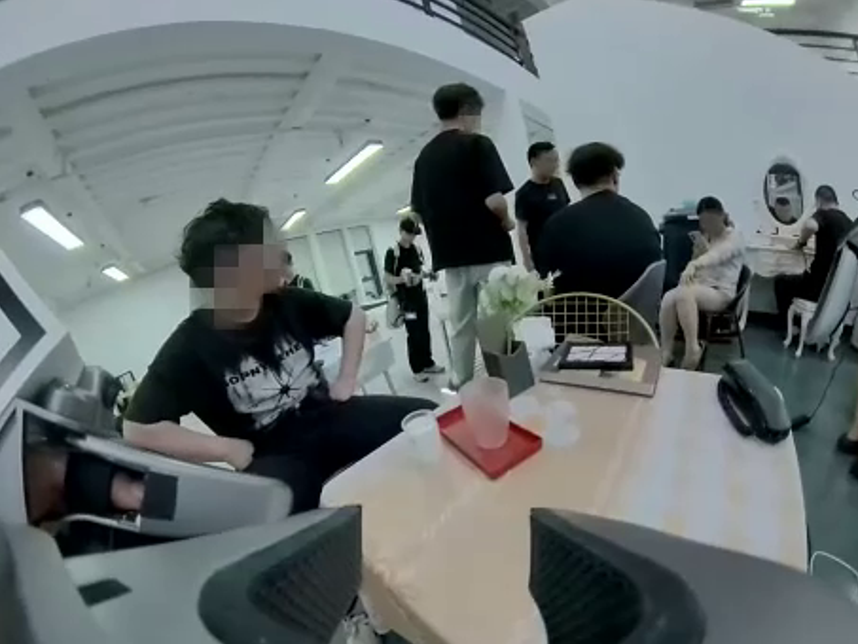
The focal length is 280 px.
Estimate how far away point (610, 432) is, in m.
0.407
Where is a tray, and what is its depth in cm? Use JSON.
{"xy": [521, 446], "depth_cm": 43.2}
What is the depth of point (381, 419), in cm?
85.1
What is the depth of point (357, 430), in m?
0.822
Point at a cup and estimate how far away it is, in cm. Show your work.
Pixel: (483, 398)
Edge pixels: (484, 377), (484, 447)
Span in pixels = 447 - 377 = 70 px
Physical span ≈ 11.2 cm
Depth = focal length * physical span / span in pixels = 280 * 11.2 / 70 = 44.8 cm
